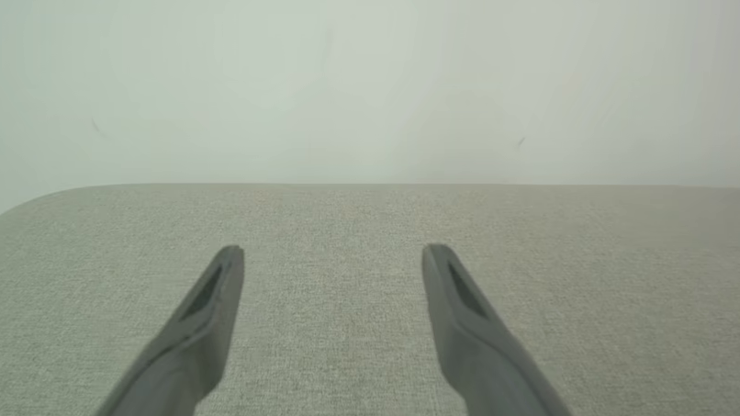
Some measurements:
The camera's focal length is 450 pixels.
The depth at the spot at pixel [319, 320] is 0.268 m.
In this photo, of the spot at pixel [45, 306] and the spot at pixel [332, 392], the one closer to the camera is the spot at pixel [332, 392].
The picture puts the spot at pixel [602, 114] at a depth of 0.656 m.
